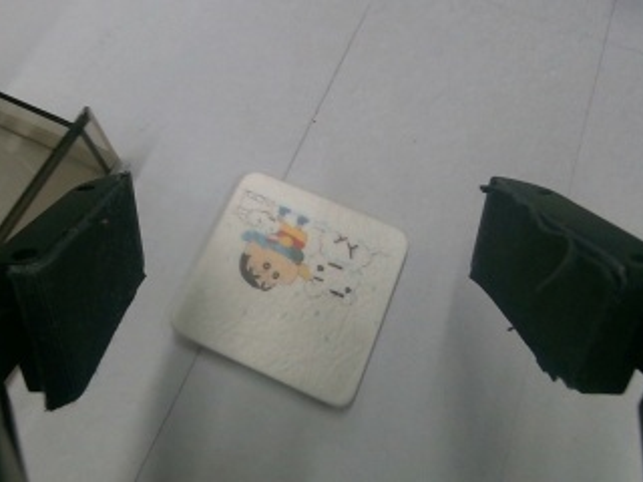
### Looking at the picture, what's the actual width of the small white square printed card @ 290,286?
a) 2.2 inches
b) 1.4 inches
a

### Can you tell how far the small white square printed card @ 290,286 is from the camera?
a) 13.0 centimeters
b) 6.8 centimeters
a

